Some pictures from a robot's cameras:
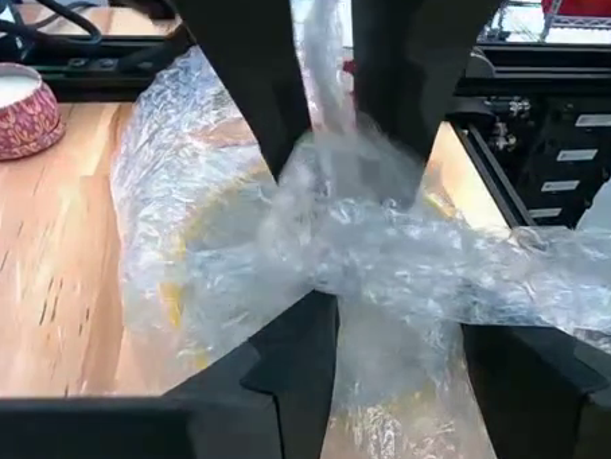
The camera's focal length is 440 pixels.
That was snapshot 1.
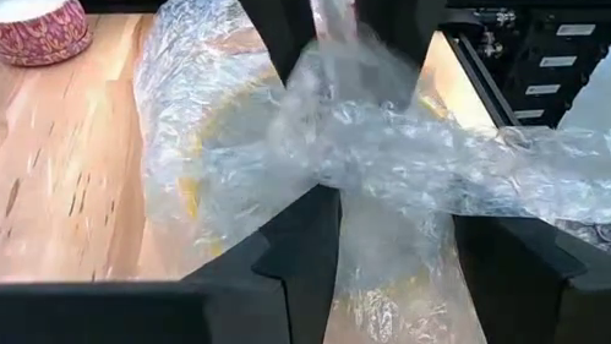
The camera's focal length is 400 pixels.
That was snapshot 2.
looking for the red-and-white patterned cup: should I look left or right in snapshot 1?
Left
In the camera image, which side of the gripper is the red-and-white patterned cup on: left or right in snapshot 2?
Left
